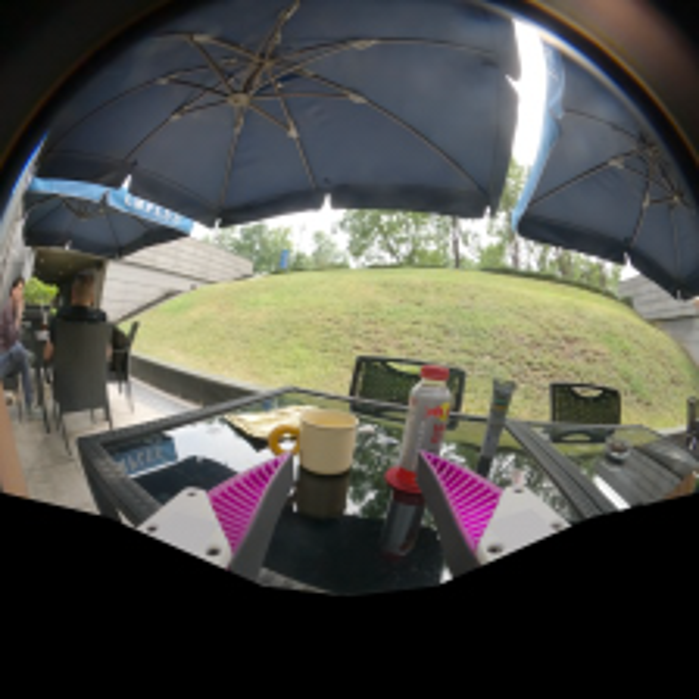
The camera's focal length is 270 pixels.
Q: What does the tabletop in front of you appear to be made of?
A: Dark, reflective glass
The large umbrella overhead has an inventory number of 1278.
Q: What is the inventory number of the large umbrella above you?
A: 1278
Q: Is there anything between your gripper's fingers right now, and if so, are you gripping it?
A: No, nothing is gripped
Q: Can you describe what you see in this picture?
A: An outdoor seating area under large dark umbrellas, with a mug and a red-capped bottle on a dark glass table, a grassy mound behind it and people seated off to the left.
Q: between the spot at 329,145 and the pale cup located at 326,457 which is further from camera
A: spot at 329,145
